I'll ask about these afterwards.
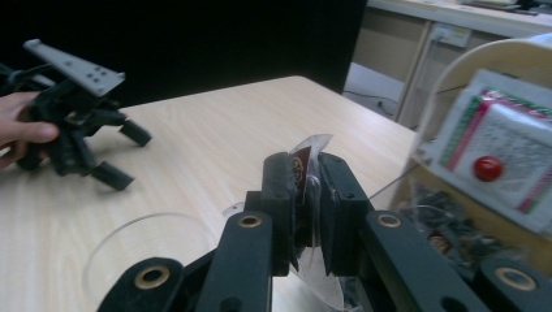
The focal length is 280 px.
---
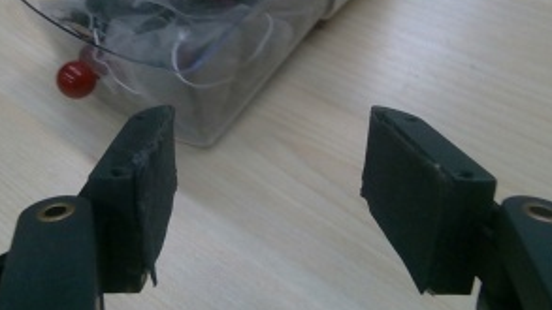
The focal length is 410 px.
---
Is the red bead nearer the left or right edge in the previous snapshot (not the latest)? Right.
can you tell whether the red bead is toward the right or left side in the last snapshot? Left.
